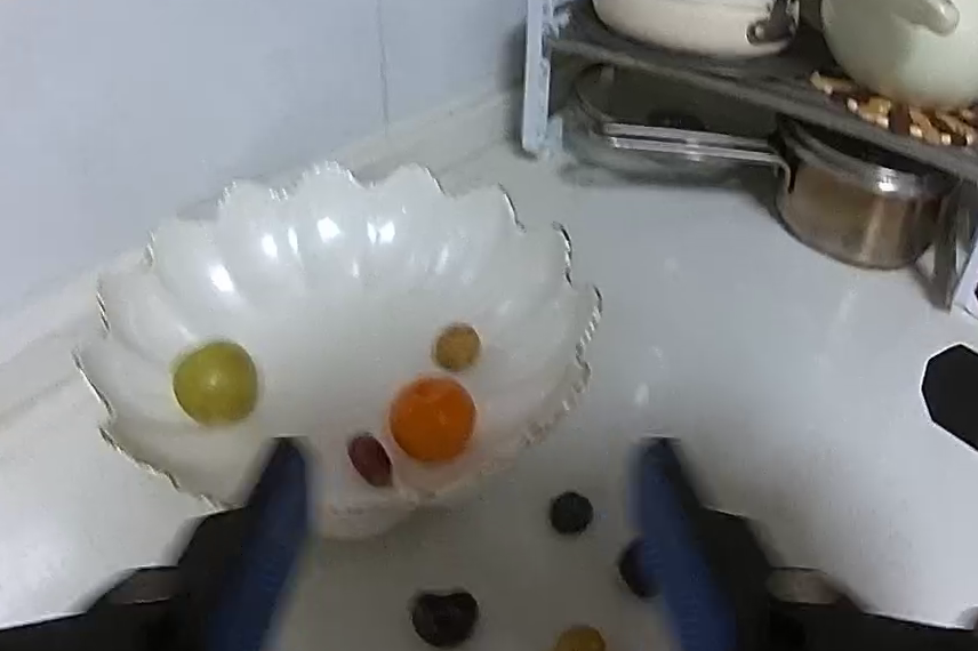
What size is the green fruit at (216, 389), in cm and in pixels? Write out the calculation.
Actual size ≈ 4.5 cm
Endpoints: (209, 342), (222, 424)
Size in the image = √((222 - 209)² + (424 - 342)²) = 83 px
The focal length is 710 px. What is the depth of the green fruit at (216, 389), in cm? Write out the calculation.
Distance from the camera = focal length · actual size / size in the image = 710 · 4.5 / 83 = 38.5 cm
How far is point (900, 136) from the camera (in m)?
0.422
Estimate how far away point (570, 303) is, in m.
0.391
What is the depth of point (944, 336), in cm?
44.7
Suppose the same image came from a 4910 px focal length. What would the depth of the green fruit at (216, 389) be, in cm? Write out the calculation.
Distance from the camera = focal length · actual size / size in the image = 4910 · 4.5 / 83 = 266.2 cm
